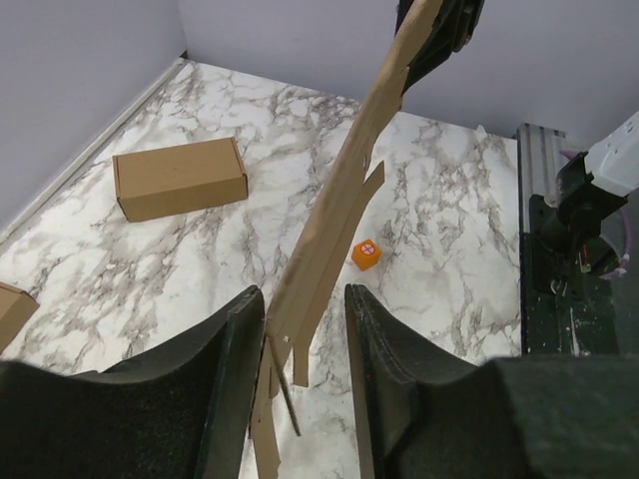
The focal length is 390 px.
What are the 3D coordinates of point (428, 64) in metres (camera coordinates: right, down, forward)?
(0.099, -0.169, 0.365)

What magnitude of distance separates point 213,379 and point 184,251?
1.651ft

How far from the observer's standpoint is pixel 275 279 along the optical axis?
54.0cm

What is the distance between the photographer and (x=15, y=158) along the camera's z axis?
0.55 m

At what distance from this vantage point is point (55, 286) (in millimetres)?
505

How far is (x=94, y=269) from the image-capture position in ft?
1.72

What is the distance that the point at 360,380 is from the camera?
0.332 feet

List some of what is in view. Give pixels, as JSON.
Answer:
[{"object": "cardboard", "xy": [344, 200]}]

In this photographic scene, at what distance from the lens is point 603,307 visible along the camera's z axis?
0.56 meters

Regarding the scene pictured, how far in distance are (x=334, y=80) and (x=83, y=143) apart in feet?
1.65

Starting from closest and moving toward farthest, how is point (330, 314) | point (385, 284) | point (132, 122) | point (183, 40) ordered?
point (330, 314), point (385, 284), point (132, 122), point (183, 40)

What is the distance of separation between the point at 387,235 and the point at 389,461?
545 mm

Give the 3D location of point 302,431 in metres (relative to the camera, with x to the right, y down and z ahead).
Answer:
(-0.023, 0.207, 0.431)

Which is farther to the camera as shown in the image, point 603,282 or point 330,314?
point 603,282

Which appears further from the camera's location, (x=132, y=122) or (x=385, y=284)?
(x=132, y=122)

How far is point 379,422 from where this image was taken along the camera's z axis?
0.07 meters

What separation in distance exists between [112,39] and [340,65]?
425mm

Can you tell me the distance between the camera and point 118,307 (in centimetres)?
49.6
